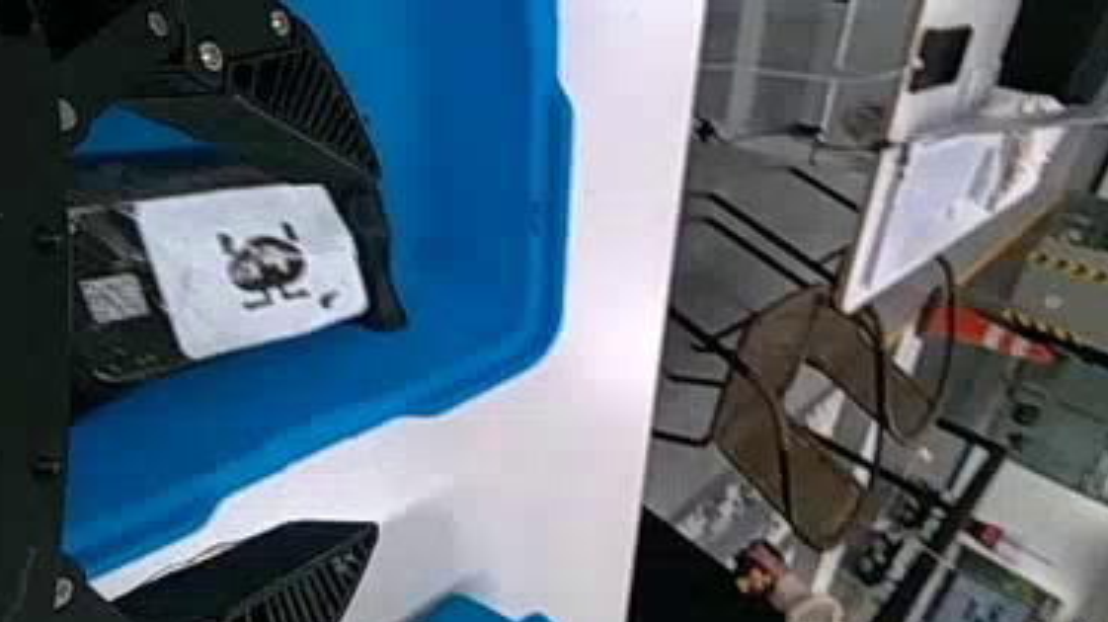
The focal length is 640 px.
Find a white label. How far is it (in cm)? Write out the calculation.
Pixel: (253, 247)
Edge pixels: (235, 192), (271, 338)
Apparent span = sqrt((271 - 235)**2 + (338 - 192)**2) = 150 px
Actual span ~ 5.3 cm
Depth = focal length * actual span / apparent span = 640 * 5.3 / 150 = 22.6 cm
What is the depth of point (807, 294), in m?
1.611
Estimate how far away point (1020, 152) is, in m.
1.401
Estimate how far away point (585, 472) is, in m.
0.534
